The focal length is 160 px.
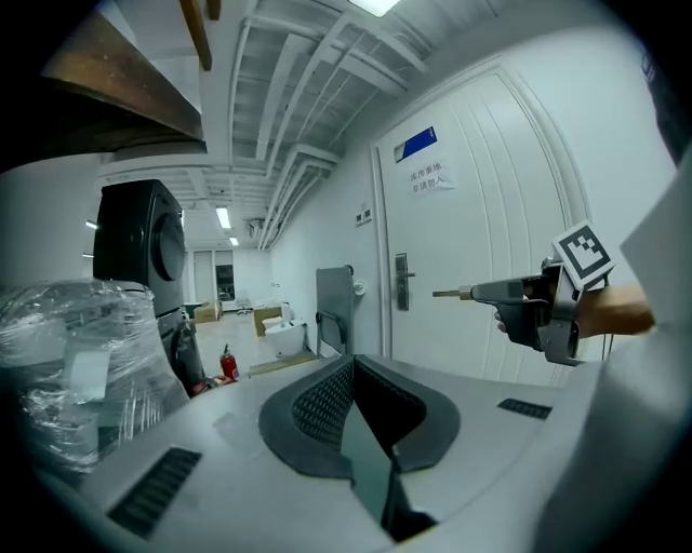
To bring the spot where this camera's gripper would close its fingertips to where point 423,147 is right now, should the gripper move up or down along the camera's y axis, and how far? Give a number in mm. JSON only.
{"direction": "up", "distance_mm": 771}

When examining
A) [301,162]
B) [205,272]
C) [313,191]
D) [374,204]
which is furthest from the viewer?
[205,272]

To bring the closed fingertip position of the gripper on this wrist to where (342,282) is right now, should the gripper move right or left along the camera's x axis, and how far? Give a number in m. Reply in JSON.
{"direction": "left", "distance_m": 0.062}

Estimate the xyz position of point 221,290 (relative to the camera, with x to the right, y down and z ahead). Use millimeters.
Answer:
(-3908, 422, 4225)

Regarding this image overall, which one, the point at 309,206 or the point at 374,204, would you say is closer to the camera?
the point at 374,204

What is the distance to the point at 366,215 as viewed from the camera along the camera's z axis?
1222mm

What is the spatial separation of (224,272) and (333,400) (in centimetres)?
562.1

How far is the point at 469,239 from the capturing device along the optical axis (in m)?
0.61

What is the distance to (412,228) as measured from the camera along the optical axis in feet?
2.80

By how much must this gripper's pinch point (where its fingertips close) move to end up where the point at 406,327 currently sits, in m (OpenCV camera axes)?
(0.330, 0.257, 0.815)

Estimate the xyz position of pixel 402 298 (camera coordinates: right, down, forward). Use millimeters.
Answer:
(313, 133, 930)

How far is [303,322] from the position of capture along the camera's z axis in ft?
8.67

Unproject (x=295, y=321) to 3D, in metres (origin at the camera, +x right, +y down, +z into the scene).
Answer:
(-0.935, 0.789, 2.712)

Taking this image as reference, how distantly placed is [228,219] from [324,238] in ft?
7.41

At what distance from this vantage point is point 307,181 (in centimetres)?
192.4

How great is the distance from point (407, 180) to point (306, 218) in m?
1.76

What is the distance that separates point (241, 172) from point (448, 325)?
2402 mm

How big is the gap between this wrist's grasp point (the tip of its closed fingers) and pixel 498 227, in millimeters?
754

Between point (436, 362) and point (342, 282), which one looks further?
point (342, 282)

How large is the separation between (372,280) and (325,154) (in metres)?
1.31

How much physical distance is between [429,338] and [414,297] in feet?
0.78

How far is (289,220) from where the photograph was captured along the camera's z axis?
10.227ft

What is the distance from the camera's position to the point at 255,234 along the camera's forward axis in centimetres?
386.7

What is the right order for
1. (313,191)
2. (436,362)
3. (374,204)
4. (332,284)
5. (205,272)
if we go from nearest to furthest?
(436,362), (374,204), (332,284), (313,191), (205,272)

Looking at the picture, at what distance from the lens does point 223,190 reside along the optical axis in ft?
7.12

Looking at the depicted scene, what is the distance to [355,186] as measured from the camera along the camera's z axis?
51.69 inches
